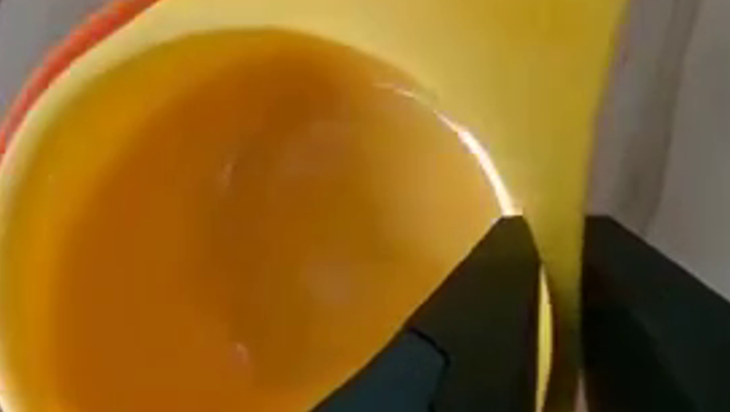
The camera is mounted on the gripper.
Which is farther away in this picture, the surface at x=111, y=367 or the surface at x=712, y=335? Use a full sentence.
Between the surface at x=111, y=367 and the surface at x=712, y=335, the more distant from the lens is the surface at x=111, y=367.

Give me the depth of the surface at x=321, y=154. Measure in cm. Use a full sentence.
The distance between the lens and the surface at x=321, y=154 is 11.7 cm.

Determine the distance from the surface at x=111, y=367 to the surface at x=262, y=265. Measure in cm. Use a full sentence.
Measured point to point, the surface at x=111, y=367 and the surface at x=262, y=265 are 2.2 cm apart.

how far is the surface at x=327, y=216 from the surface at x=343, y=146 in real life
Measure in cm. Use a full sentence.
The straight-line distance between the surface at x=343, y=146 and the surface at x=327, y=216 is 1.0 cm.

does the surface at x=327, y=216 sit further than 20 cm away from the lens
no

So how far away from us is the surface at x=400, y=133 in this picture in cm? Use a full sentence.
The image puts the surface at x=400, y=133 at a depth of 11.3 cm.

